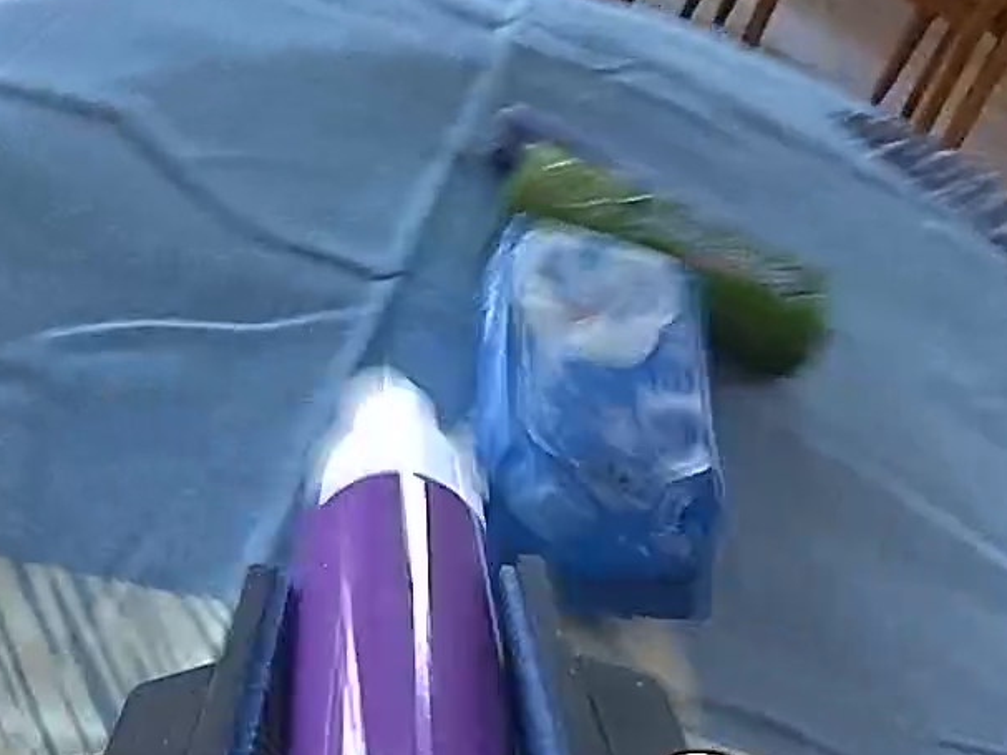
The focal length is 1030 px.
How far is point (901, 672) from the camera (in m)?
0.206
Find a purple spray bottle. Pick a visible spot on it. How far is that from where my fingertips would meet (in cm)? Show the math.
Where the fingertips would meet: at (393, 615), depth ≈ 13.1 cm
Purple spray bottle: at (405, 730), depth ≈ 8.9 cm
Ahead = object depth - fingertip depth = 8.9 - 13.1 = -4.2 cm
Right of the fingertips ≈ 0.1 cm
Down from the fingertips ≈ 0.0 cm
Distance = √(ahead² + right² + down²) = √((-4.2)² + 0.1² + 0.0²) = 4.2 cm
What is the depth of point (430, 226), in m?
0.270
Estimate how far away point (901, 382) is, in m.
0.276
